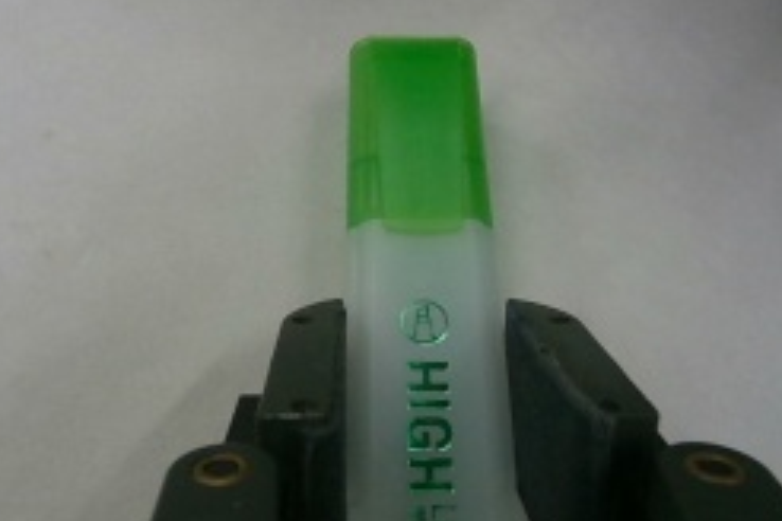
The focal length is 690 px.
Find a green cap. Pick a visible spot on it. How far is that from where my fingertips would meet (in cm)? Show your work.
Where the fingertips would meet: pixel (427, 357), depth ≈ 11.4 cm
Green cap: pixel (418, 154), depth ≈ 10.2 cm
Forward = object depth − fingertip depth = 10.2 − 11.4 = -1.2 cm
Right of the fingertips ≈ -0.2 cm
Down from the fingertips ≈ -3.1 cm
Distance = √(forward² + right² + down²) = √((-1.2)² + (-0.2)² + (-3.1)²) = 3.3 cm
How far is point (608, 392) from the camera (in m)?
0.074
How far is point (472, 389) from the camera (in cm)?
9.0
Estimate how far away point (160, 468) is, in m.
0.114
